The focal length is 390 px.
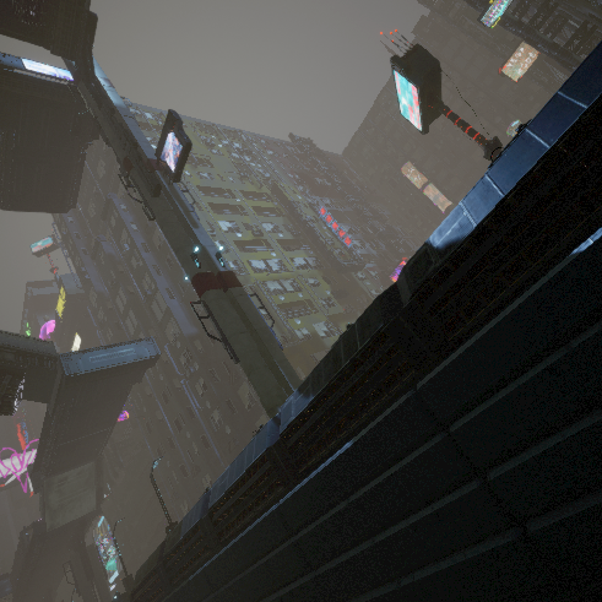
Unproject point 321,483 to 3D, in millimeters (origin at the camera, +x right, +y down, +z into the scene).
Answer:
(539, 4432, 9625)

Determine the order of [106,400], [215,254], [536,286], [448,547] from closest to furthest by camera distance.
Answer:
[536,286] < [448,547] < [215,254] < [106,400]

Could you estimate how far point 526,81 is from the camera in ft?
180

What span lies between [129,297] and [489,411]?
40835 mm

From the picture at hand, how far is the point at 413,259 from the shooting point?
823cm

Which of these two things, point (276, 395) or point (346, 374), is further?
point (276, 395)

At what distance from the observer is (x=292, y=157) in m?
65.5

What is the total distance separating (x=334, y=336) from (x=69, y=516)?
31.0m

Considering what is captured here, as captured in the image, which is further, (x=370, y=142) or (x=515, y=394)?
(x=370, y=142)

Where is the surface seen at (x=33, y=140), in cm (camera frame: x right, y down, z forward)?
(-1862, -1131, 2848)

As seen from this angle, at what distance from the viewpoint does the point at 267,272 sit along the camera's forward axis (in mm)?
40475

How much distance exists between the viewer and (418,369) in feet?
25.7

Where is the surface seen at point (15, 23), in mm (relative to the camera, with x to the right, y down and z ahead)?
(-16291, -15935, 23238)

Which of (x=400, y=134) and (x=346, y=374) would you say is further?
(x=400, y=134)

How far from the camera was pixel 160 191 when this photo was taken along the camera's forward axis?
2059cm

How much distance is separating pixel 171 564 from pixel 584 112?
2139 cm

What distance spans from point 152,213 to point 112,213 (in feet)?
82.0

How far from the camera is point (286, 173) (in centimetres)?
5913

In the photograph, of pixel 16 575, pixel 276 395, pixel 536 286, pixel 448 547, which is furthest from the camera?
pixel 16 575

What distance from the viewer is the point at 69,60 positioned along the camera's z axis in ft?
86.3

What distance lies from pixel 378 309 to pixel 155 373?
3455 cm

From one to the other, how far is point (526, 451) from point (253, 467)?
8.51m

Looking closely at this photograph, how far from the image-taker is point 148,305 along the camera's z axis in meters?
37.9
